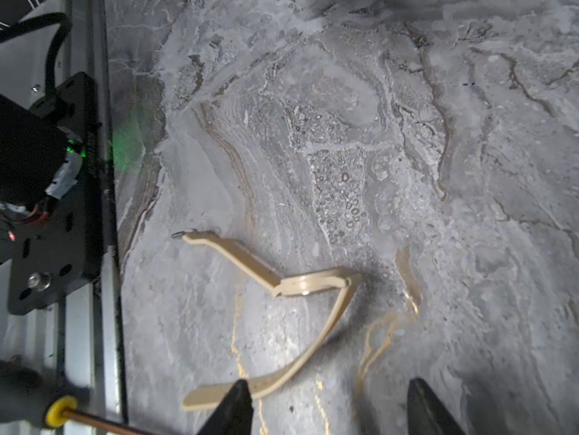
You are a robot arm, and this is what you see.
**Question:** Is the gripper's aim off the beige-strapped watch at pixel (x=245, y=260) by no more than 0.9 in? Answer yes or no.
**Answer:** no

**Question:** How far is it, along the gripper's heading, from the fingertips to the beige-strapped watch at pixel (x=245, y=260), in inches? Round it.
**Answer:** Estimated 3 in.

